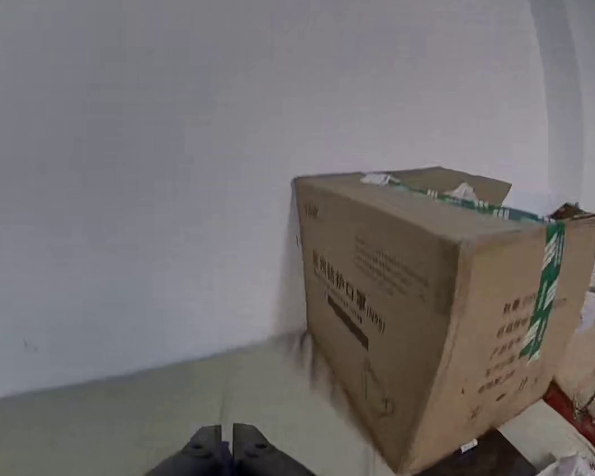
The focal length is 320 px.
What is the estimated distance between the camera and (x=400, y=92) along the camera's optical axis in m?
0.95

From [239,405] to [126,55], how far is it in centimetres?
96.0

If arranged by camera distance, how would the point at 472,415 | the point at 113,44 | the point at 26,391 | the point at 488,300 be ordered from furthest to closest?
the point at 26,391 > the point at 113,44 > the point at 472,415 > the point at 488,300

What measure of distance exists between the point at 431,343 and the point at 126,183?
30.41 inches

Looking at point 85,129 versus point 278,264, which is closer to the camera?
point 85,129

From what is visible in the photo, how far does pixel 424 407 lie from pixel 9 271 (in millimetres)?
1089

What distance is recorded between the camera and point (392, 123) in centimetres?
96.8

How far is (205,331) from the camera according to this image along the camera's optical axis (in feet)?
3.05

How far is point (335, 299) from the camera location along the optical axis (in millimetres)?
791

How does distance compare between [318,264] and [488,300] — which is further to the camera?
[318,264]

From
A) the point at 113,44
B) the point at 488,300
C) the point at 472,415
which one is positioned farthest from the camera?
the point at 113,44

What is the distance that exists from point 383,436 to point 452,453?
0.580 feet

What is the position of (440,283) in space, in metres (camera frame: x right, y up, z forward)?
(0.199, -0.055, 0.417)

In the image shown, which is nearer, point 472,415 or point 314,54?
point 472,415

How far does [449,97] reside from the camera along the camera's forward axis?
3.346 ft

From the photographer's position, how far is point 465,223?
0.45 m

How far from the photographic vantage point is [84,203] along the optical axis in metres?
0.71

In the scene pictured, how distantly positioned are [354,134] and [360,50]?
0.867 feet

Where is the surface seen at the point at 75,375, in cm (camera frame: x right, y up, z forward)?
(-72.7, -44.0, 79.9)

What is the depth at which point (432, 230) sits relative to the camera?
424 mm

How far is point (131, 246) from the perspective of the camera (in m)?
0.79

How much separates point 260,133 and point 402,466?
0.86 meters

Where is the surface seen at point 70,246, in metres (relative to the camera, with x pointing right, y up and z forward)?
(-0.612, 0.001, 0.720)
